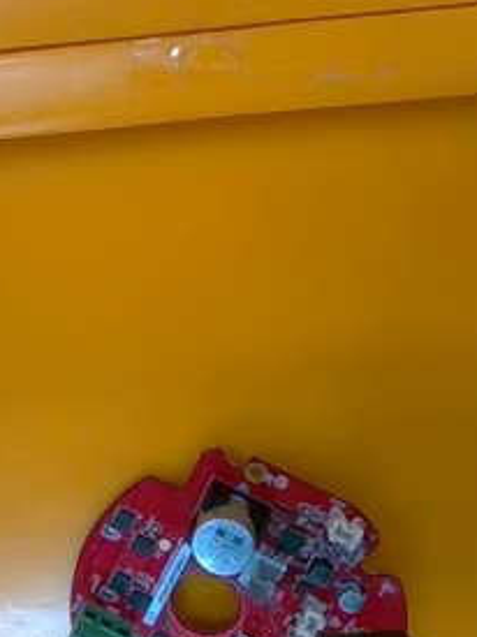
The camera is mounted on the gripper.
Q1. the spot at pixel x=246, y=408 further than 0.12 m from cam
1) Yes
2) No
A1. 1

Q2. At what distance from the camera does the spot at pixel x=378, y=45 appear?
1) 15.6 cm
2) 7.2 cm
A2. 1

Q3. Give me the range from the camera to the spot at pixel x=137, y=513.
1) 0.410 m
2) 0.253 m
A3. 2

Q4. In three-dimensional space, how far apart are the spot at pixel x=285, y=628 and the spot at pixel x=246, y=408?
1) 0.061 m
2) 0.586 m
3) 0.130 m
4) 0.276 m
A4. 1

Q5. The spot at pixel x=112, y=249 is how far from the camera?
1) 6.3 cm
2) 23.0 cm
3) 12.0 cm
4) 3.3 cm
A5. 2

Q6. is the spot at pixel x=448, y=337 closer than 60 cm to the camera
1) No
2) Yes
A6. 2

